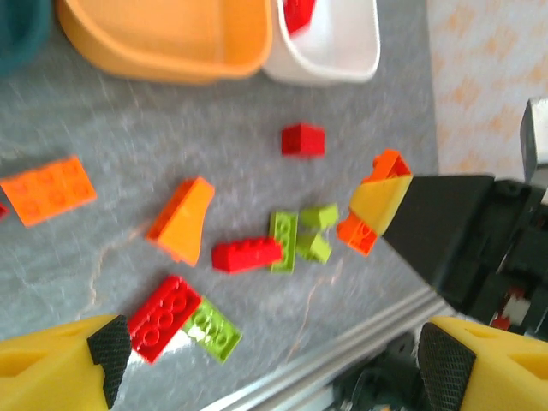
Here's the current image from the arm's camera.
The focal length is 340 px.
Counting objects from the left edge of the photo, would the lime green lego at 208,327 be counted before the orange brick at 43,193?
no

Would swinging the camera right bring the orange tub at 157,40 closer to the middle of the image?
no

If you faced the camera, which of your ears, right or left, would be nearer to the orange tub at 157,40?
right

